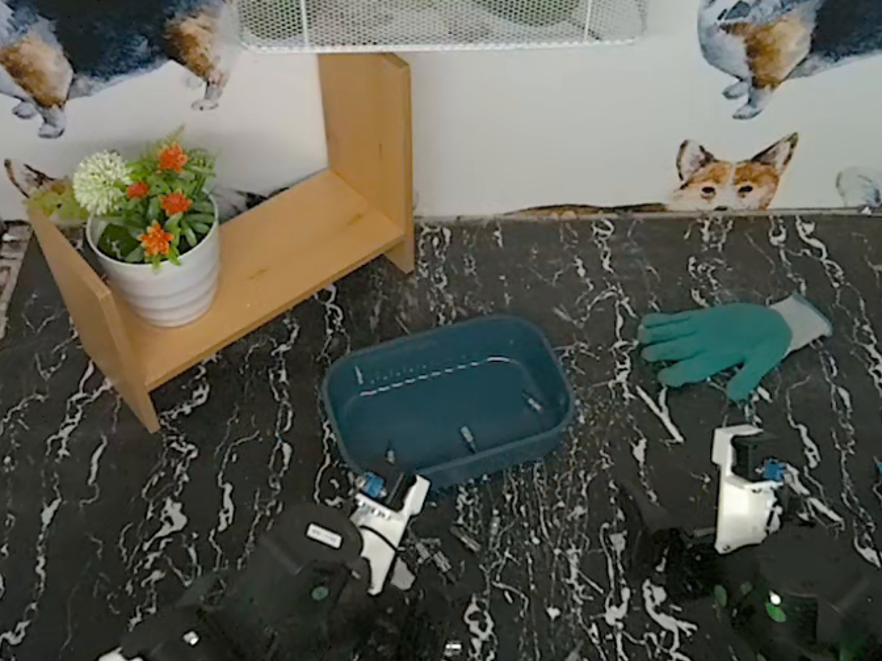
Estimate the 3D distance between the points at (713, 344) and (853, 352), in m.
0.163
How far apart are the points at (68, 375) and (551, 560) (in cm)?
57.1
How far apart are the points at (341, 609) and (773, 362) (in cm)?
64.4
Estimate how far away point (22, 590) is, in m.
0.935
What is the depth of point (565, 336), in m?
1.132
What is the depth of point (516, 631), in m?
0.906
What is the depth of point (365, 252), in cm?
112.7
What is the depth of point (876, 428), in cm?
104.6
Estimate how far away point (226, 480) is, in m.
1.011
